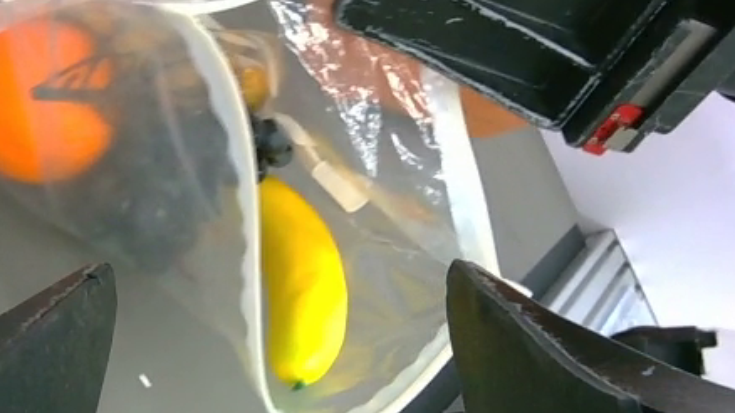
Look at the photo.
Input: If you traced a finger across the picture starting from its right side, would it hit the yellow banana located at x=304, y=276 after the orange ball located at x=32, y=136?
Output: No
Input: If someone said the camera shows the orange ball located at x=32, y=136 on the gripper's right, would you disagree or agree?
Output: Disagree
